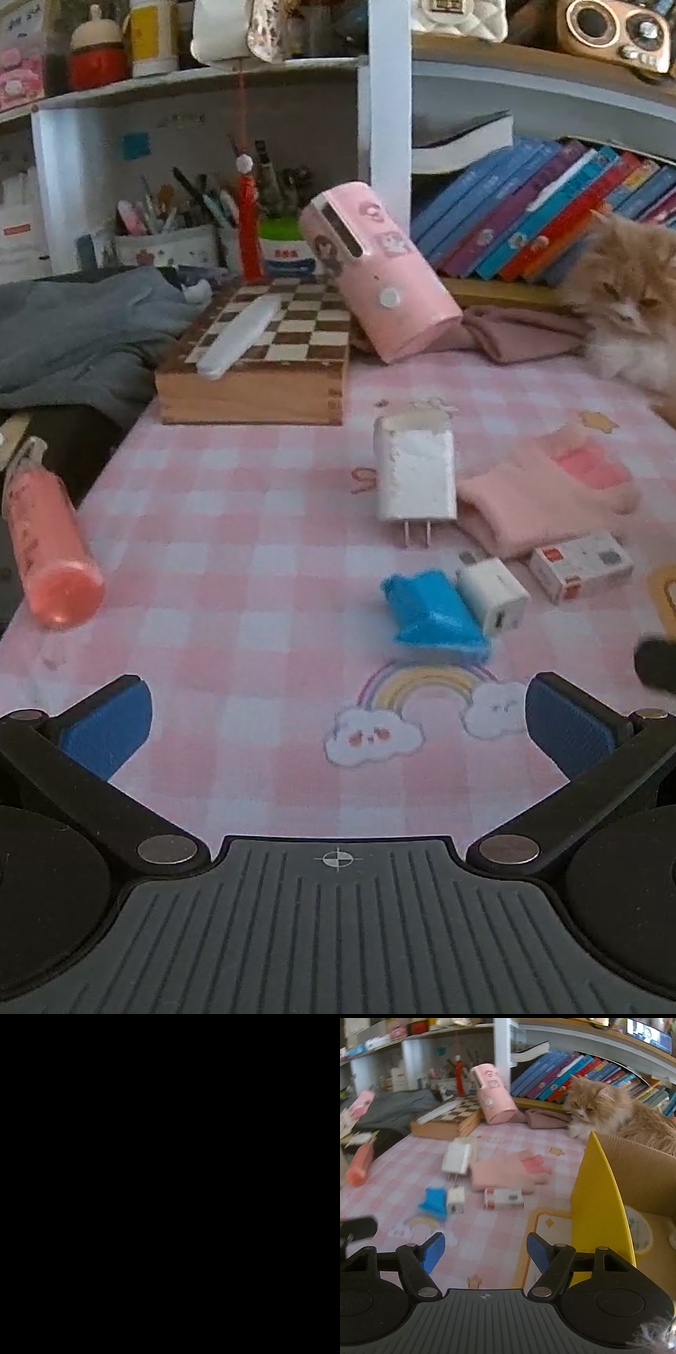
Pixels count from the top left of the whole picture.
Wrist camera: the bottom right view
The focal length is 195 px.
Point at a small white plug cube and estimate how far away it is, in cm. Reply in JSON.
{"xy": [455, 1200], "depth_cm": 26.0}
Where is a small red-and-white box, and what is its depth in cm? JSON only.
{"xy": [503, 1199], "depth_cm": 27.5}
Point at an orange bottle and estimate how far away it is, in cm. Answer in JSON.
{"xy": [360, 1163], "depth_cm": 32.3}
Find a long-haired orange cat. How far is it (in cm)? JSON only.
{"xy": [620, 1113], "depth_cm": 35.0}
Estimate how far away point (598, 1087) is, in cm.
36.1
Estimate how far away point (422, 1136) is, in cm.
46.5
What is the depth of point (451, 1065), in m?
0.704
